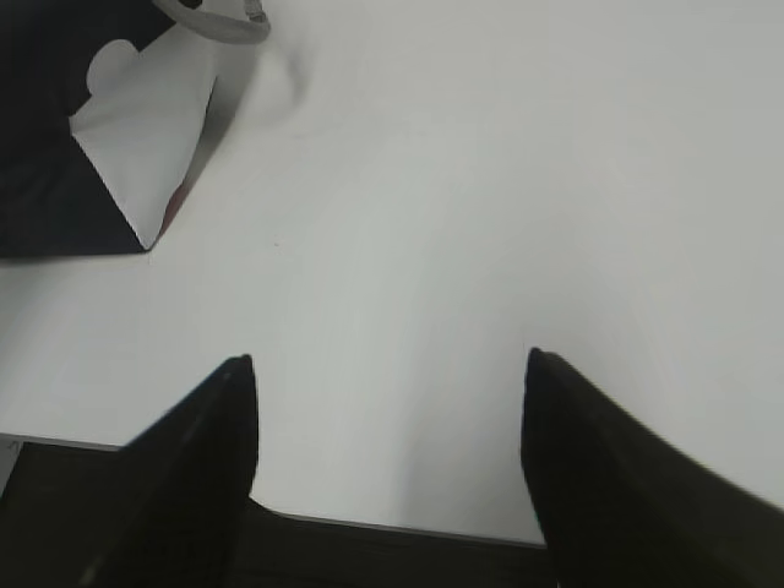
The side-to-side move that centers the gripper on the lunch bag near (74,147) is 18.2 centimeters left.
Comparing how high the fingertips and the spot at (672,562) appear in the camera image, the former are higher.
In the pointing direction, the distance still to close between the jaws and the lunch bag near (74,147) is 26.4 centimeters.
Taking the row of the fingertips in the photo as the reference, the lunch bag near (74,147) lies above it.
